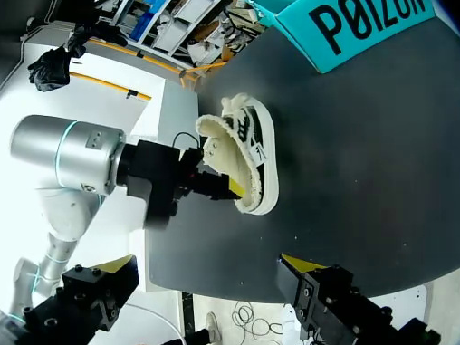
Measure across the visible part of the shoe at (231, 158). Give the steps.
True size: about 12.8 cm
Edges: (206, 164), (274, 149)
Size in pixels = sqrt((274 - 206)^2 + (164 - 149)^2) = 70 px
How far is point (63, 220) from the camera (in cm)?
23.3
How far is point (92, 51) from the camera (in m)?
1.443
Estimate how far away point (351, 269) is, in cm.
19.2
